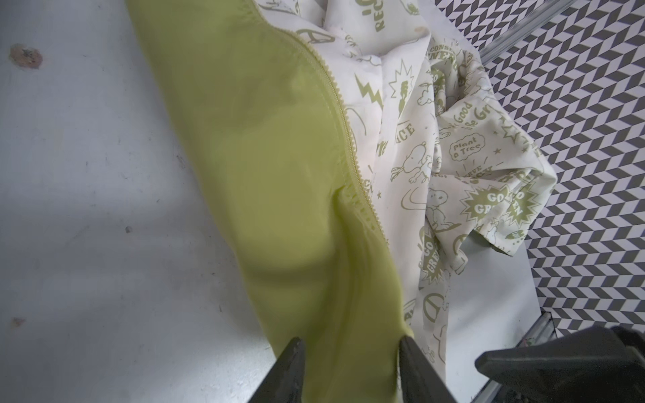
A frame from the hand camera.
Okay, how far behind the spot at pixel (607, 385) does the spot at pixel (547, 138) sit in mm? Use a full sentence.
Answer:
Depth-wise, the spot at pixel (547, 138) exceeds the spot at pixel (607, 385) by 462 mm.
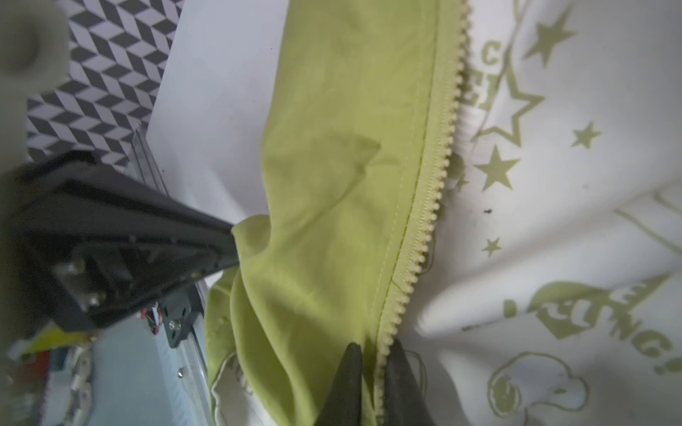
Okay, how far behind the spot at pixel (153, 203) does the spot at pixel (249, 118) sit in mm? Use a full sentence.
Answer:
Depth-wise, the spot at pixel (249, 118) exceeds the spot at pixel (153, 203) by 111 mm.
